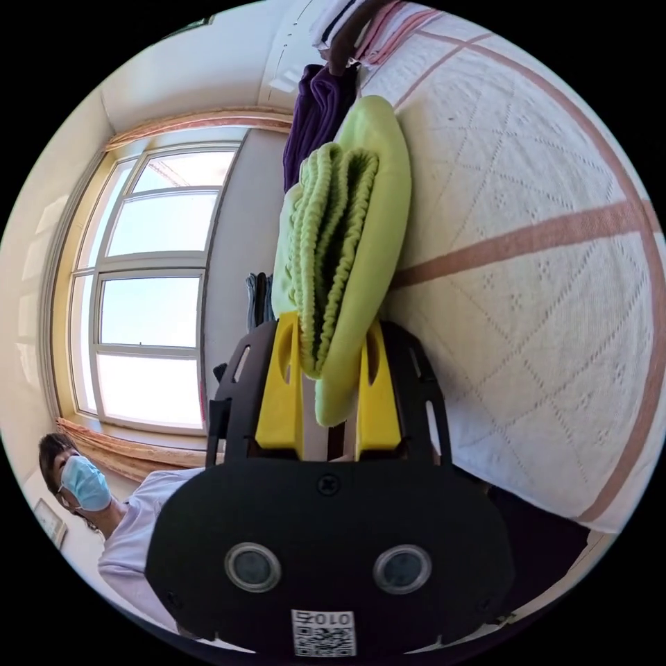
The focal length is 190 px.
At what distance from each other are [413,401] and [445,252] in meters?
0.08

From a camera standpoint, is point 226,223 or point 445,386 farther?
point 226,223

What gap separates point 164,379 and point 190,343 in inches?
15.75

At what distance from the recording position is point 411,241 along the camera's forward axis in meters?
0.12

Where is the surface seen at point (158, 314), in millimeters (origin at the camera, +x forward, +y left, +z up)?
(1216, 1443, 205)

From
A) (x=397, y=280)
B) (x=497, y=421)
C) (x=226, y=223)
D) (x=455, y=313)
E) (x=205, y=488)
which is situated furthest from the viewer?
(x=226, y=223)

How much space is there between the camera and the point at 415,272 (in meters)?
0.12

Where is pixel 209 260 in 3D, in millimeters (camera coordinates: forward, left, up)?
(1160, 885, 564)

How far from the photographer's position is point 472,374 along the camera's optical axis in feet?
0.28

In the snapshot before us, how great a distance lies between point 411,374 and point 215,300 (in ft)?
4.74

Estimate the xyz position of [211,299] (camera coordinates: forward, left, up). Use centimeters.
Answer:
(119.6, 84.9, 28.1)

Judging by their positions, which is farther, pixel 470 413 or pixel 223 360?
pixel 223 360

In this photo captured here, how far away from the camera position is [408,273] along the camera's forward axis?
0.411ft

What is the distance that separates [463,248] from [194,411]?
1.89 meters

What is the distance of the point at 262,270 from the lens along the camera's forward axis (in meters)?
1.28

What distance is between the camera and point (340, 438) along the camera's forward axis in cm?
164.8

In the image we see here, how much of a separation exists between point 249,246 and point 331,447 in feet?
5.97

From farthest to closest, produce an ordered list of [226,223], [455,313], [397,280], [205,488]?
[226,223]
[397,280]
[455,313]
[205,488]

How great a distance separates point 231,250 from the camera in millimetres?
1200

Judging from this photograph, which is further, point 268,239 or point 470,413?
point 268,239

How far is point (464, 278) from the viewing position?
86 mm

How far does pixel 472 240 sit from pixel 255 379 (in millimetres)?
125

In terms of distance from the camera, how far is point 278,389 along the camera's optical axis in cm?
7.6
